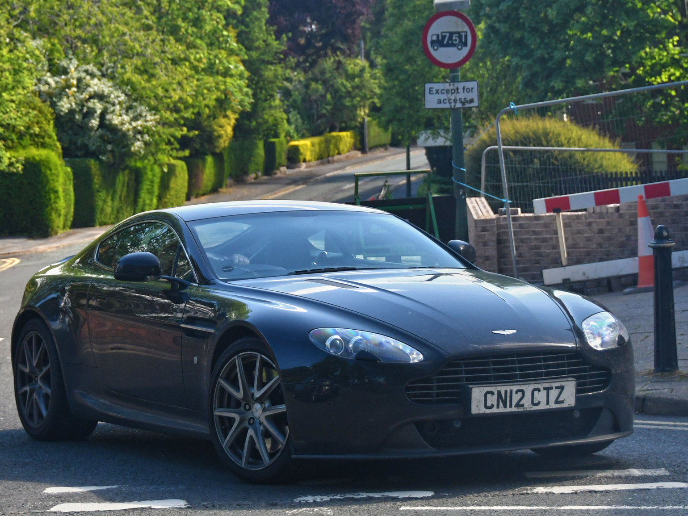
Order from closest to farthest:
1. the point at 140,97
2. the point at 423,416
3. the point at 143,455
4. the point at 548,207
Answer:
1. the point at 423,416
2. the point at 143,455
3. the point at 548,207
4. the point at 140,97

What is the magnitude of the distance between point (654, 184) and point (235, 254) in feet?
31.4

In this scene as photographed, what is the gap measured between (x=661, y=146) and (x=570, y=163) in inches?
89.9

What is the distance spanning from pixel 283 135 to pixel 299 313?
70914 millimetres

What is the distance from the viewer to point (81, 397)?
319 inches

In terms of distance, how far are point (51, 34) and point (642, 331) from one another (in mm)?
42147

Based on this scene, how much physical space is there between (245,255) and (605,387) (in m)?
2.10

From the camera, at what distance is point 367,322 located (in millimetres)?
6218

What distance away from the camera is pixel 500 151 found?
54.9 feet

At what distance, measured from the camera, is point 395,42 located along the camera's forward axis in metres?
60.0

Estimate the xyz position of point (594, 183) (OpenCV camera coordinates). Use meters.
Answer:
(3.25, -0.97, 17.49)

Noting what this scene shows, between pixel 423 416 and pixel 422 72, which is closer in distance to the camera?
pixel 423 416

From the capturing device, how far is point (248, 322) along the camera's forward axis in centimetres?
645

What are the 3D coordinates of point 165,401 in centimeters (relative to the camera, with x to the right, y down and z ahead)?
(-96, 78, 723)

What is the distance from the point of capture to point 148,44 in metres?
52.4

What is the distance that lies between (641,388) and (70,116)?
40996 millimetres

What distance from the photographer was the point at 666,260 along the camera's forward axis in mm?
9537

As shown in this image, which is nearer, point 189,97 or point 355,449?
point 355,449

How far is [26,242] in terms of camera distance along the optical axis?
135 feet

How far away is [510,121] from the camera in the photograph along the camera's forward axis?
21983 mm

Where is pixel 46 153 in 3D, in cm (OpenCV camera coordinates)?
(-962, -336, 4284)

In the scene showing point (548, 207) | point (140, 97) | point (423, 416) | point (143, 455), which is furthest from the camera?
point (140, 97)
